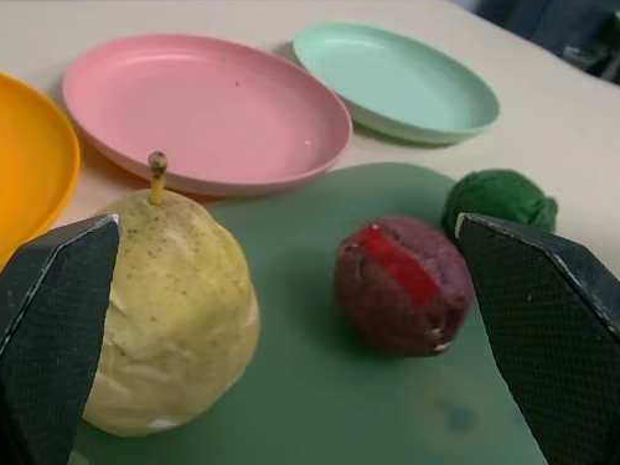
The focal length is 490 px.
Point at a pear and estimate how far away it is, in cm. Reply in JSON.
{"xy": [174, 318], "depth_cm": 13.0}
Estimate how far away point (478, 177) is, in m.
0.267
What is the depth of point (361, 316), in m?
0.199
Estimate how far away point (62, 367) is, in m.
0.072
